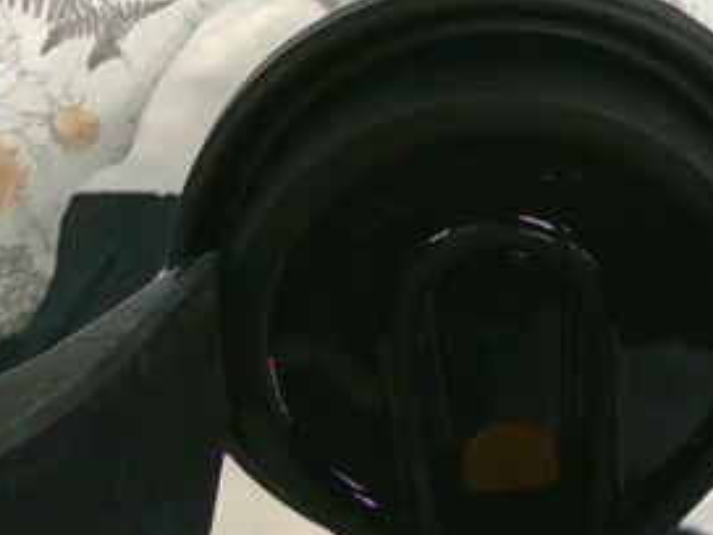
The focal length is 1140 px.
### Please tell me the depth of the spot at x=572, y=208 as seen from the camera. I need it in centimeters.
13.3 cm

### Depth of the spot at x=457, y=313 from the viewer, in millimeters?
139 mm

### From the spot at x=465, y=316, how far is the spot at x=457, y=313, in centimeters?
0.1 cm

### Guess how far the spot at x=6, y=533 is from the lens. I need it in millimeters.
88 mm

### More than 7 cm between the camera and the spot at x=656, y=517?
yes

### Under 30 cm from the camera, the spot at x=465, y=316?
yes

